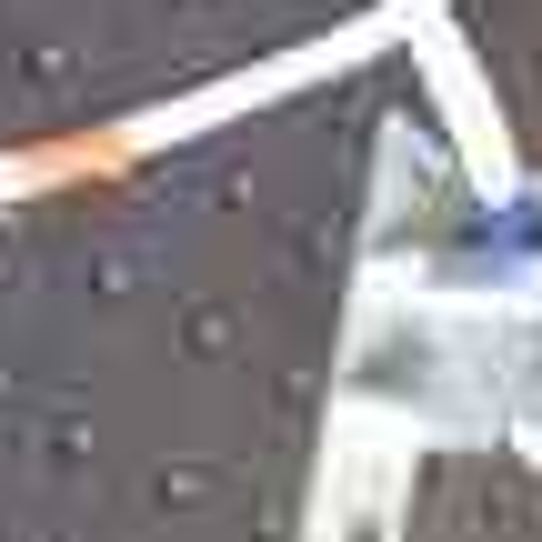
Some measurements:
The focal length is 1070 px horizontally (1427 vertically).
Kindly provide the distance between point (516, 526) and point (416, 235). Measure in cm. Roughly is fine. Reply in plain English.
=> The Euclidean distance from point (516, 526) to point (416, 235) measures 8 centimetres.
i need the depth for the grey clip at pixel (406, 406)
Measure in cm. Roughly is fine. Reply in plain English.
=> In this image, the depth of the grey clip at pixel (406, 406) is roughly 24 centimetres.
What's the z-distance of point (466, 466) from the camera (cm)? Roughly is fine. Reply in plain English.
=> From the lens, point (466, 466) is about 28 centimetres away.
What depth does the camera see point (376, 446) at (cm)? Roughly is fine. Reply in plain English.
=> The camera's distance to point (376, 446) comes out to 25 centimetres.
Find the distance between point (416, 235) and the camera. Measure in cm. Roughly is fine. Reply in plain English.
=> In this image, the depth of point (416, 235) is roughly 26 centimetres.
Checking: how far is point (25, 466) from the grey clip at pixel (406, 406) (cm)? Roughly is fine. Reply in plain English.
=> As the crow flies, point (25, 466) to the grey clip at pixel (406, 406) is 9 centimetres.
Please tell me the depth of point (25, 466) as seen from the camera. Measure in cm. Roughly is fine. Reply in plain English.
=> The distance from the camera to point (25, 466) is 20 centimetres.
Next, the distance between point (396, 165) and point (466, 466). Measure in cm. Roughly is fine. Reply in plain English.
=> The 3D distance between point (396, 165) and point (466, 466) comes to 6 centimetres.
